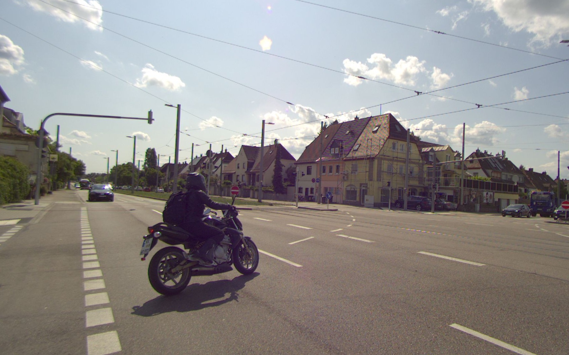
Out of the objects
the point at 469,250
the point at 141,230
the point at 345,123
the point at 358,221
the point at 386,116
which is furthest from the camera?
the point at 345,123

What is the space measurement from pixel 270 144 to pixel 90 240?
66.0 meters

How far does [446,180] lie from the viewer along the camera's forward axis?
4744 centimetres

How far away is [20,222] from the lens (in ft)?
38.7

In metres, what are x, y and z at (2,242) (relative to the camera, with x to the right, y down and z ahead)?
(-6.32, 1.40, 7.76)

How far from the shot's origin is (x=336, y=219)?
1558 cm

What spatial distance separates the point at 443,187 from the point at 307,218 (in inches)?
1449

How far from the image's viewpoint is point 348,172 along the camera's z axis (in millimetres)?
46459

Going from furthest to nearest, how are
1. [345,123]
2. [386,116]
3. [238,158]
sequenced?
1. [238,158]
2. [345,123]
3. [386,116]

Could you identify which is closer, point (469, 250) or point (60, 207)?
point (469, 250)

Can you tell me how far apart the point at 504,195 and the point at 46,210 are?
57710 mm

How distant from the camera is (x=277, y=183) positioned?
59.5 metres

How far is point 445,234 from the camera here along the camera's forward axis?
11306 mm

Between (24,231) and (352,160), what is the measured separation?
40.1 m

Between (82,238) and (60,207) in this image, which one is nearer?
(82,238)

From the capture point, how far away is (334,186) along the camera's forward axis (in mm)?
48940

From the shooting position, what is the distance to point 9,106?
48511mm

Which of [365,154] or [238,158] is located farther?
[238,158]

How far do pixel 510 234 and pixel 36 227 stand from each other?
1614 cm

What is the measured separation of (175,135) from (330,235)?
83.9ft

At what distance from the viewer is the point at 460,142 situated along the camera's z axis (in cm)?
4315

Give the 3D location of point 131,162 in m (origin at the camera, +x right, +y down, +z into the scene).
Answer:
(-23.61, -2.19, 52.79)

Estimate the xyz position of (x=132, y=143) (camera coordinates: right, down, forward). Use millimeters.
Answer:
(-23537, -5041, 52881)
